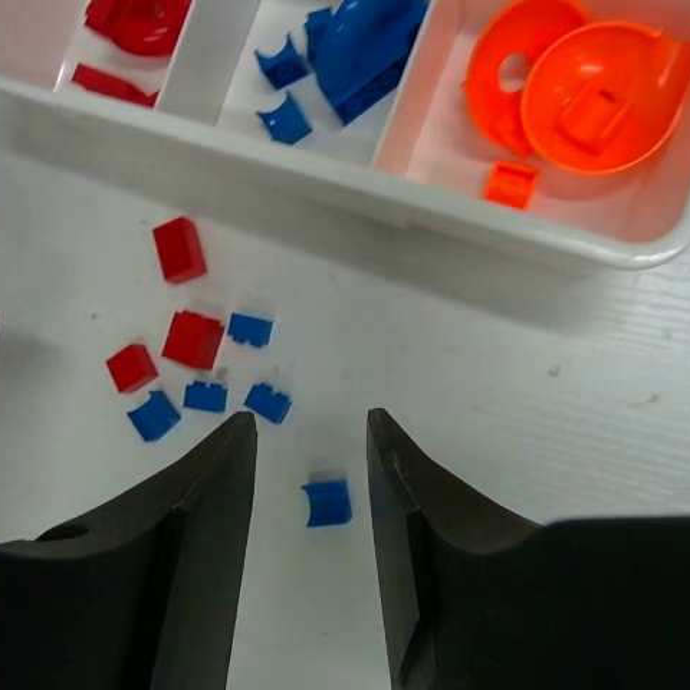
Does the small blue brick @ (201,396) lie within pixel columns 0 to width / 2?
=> Yes.
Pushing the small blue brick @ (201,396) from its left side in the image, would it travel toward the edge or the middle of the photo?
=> The middle.
